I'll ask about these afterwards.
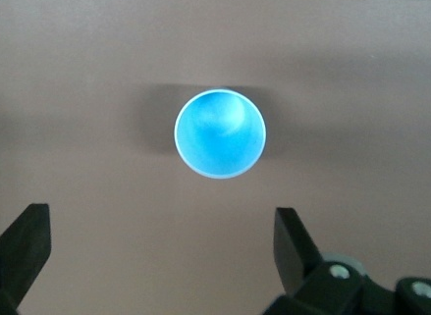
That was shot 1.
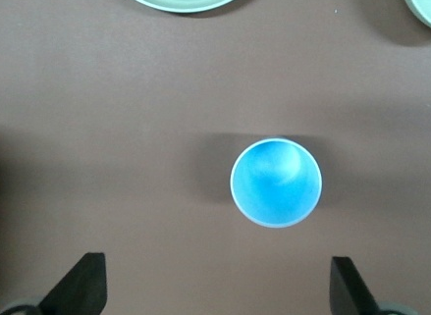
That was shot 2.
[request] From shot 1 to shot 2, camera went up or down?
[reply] Up
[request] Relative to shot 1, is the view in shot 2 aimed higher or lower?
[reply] Higher
